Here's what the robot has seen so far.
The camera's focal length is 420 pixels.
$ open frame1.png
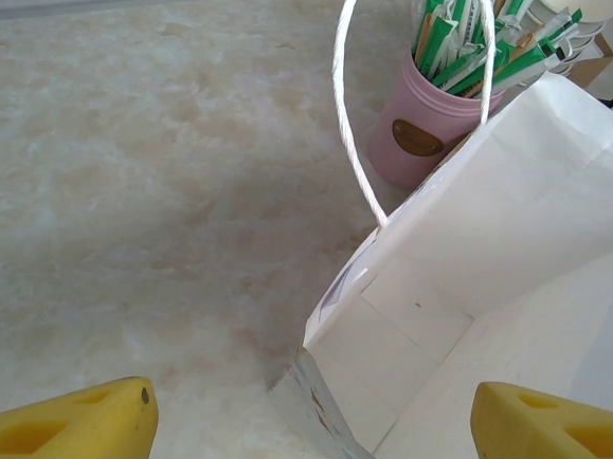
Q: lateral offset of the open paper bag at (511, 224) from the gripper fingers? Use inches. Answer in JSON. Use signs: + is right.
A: {"right_in": 6.0}
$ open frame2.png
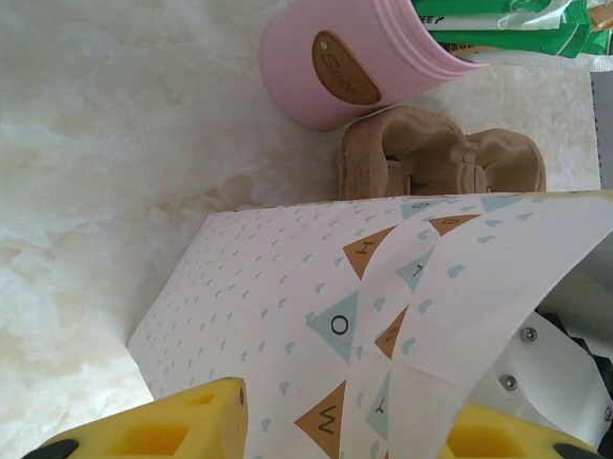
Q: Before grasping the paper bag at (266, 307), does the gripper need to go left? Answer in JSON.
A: {"value": true}
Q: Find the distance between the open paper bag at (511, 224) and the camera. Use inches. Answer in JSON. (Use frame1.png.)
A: {"value_in": 12.7}
